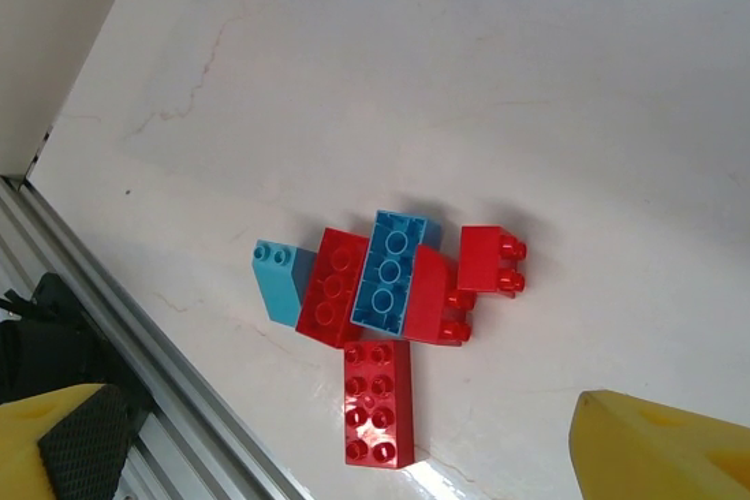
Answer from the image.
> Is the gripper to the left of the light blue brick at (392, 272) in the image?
yep
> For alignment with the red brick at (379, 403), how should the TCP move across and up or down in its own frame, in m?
right by 0.018; down by 0.138
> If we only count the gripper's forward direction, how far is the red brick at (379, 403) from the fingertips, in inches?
5.4
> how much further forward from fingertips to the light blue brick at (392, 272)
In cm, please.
18.2
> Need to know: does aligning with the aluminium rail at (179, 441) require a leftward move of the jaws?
yep
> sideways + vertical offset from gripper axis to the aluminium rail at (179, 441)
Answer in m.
left by 0.116; down by 0.237
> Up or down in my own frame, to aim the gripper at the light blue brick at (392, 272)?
down
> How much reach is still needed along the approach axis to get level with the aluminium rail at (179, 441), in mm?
198
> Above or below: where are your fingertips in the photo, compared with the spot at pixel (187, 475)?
above
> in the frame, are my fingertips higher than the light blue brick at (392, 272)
nope
